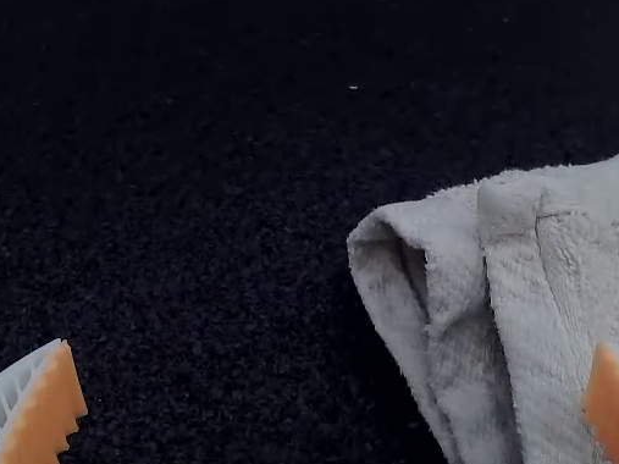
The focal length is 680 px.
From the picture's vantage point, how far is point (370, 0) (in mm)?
241

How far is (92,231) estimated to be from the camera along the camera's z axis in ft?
0.529

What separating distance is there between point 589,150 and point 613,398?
132mm

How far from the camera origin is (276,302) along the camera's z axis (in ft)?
0.518

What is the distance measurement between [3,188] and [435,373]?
121 millimetres

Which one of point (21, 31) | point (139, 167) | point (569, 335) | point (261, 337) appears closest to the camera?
point (569, 335)

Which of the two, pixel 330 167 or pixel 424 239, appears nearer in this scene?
pixel 424 239

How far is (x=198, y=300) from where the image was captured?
6.09 inches

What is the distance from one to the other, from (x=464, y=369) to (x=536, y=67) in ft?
0.482

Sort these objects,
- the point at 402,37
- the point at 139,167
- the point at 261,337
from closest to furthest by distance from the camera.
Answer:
the point at 261,337, the point at 139,167, the point at 402,37

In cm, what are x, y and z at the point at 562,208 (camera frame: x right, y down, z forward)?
(5.5, -0.5, 13.9)

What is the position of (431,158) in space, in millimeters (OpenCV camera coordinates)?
(36, -22, 194)

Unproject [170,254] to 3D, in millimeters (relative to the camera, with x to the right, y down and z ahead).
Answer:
(-34, 5, 161)

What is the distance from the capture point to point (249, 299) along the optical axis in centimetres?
15.7

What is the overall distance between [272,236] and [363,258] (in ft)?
0.080

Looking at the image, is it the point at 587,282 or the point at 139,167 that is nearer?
the point at 587,282

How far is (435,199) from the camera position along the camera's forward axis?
15.1 centimetres

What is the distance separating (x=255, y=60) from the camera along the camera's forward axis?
209 mm

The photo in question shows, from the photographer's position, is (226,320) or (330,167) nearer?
(226,320)

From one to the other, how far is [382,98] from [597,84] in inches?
3.74

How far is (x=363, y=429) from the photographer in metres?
0.142

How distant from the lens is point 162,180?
6.86 inches

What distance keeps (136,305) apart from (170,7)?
0.391 ft
